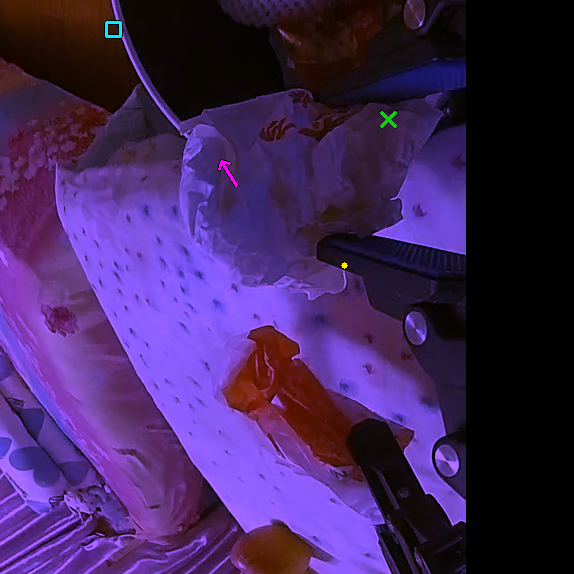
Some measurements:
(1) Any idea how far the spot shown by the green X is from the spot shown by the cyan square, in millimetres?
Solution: The distance of the spot shown by the green X from the spot shown by the cyan square is about 1052 mm.
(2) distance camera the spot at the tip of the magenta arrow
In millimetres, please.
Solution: The spot at the tip of the magenta arrow lies at roughly 110 mm from the camera.
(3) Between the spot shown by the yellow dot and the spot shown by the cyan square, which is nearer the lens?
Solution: Looking at the spot shown by the cyan square and the spot shown by the yellow dot, the camera sits closer to the spot shown by the yellow dot.
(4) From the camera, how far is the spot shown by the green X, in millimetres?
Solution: Looking through the camera, the spot shown by the green X is about 103 mm away.
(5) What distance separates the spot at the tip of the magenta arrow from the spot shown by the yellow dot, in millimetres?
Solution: From the spot at the tip of the magenta arrow to the spot shown by the yellow dot it is 40 mm.
